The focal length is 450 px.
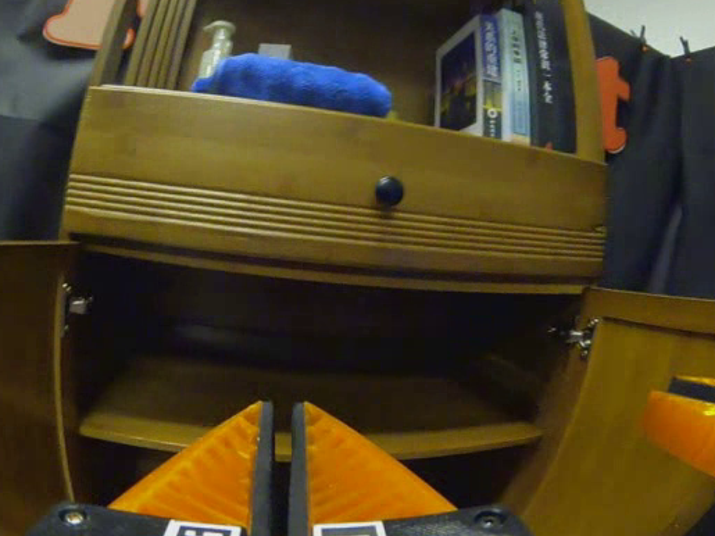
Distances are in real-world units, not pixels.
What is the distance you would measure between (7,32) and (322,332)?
0.810 metres

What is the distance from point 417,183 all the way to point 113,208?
252mm

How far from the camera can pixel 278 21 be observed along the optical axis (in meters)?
0.663

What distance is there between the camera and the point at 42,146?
1.836 feet

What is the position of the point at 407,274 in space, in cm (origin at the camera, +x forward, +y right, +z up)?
(38.6, 4.4, -0.7)

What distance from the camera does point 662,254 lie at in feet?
2.844

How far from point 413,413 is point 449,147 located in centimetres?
35.9

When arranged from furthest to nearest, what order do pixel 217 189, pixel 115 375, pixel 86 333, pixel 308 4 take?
pixel 308 4 → pixel 115 375 → pixel 86 333 → pixel 217 189

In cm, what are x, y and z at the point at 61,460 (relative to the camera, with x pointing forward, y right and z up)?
(32.8, -27.0, -23.1)

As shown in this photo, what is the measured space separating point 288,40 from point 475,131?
397mm

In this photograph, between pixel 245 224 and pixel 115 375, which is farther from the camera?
pixel 115 375

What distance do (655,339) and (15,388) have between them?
50.6 centimetres

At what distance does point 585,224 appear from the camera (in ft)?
1.376

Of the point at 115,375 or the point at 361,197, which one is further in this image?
the point at 115,375

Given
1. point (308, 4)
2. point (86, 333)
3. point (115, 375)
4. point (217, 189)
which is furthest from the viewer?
point (308, 4)

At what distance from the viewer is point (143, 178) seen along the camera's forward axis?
0.313 m

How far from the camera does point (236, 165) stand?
1.079 ft

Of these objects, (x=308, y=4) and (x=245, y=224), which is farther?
(x=308, y=4)

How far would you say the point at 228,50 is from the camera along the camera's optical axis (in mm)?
539

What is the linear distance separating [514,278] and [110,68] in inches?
17.73

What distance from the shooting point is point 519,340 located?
0.540 m

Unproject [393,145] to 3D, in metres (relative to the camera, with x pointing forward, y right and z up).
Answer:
(0.358, 0.032, 0.115)

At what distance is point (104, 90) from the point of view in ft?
0.972
